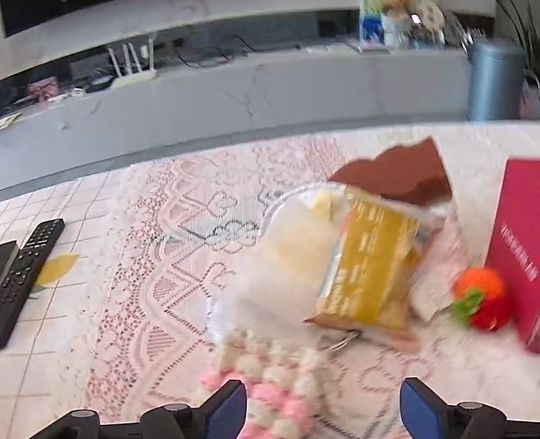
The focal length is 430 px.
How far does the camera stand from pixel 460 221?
1.422 feet

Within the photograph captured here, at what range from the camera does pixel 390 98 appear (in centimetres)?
178.7

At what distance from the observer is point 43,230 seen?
0.50 metres

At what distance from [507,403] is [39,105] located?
207.6 cm

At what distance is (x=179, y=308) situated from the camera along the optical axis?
365mm

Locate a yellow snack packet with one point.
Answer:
[366, 271]

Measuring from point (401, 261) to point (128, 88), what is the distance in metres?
1.62

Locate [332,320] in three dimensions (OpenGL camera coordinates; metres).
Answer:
(0.046, -0.075, -0.306)

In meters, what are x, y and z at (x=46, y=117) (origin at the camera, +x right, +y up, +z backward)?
(-0.978, 0.475, -1.650)

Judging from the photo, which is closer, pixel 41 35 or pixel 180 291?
pixel 180 291

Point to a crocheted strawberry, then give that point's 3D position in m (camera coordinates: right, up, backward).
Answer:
(484,299), at (0.166, -0.059, -0.297)

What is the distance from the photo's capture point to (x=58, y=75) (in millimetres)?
1804

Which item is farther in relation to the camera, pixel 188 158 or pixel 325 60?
pixel 325 60

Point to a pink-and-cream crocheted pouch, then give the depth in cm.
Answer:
[272, 402], 24.7 cm

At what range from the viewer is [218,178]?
1.850 ft

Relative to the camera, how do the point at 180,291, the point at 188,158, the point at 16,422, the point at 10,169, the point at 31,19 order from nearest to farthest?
the point at 16,422 < the point at 180,291 < the point at 188,158 < the point at 31,19 < the point at 10,169

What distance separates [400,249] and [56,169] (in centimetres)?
183.6

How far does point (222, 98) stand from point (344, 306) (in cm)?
155.7

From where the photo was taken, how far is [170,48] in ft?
5.98

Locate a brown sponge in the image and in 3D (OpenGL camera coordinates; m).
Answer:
(398, 170), at (0.119, 0.048, -0.386)

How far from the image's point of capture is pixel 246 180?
0.55 m
